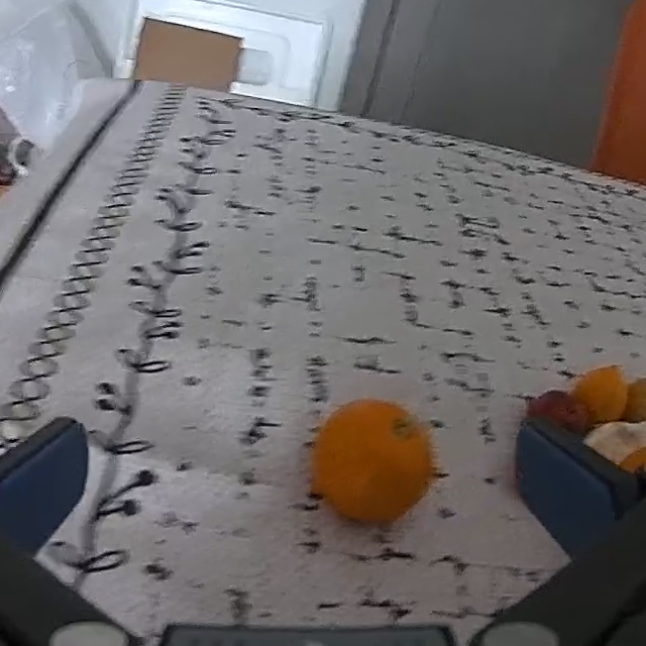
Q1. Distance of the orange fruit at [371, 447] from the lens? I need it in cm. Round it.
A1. 21 centimeters.

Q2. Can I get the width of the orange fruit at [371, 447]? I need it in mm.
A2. Probably around 37 millimeters.

